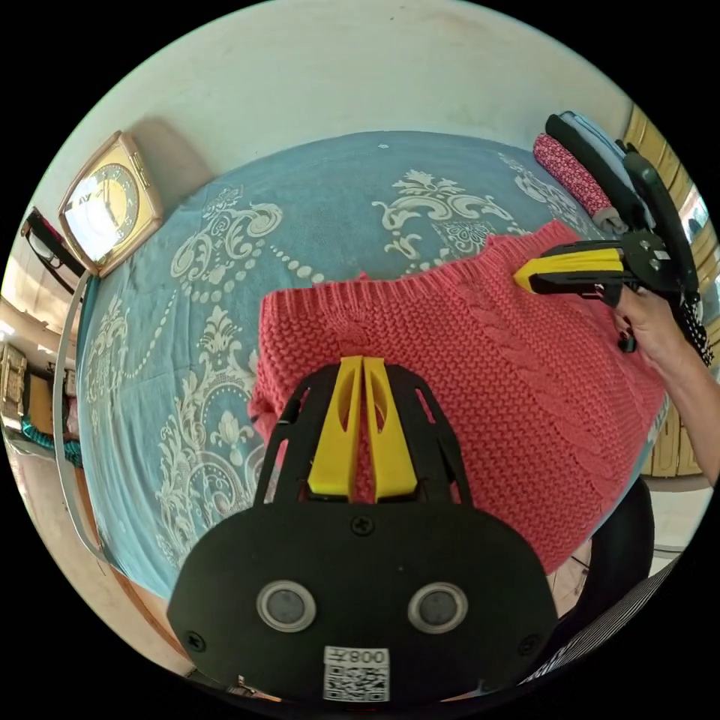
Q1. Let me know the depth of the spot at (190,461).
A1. About 8.2 inches

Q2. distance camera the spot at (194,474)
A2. About 8.0 inches

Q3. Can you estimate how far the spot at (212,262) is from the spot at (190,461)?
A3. About 12.5 inches

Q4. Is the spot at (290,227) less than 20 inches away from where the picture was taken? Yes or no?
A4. Yes

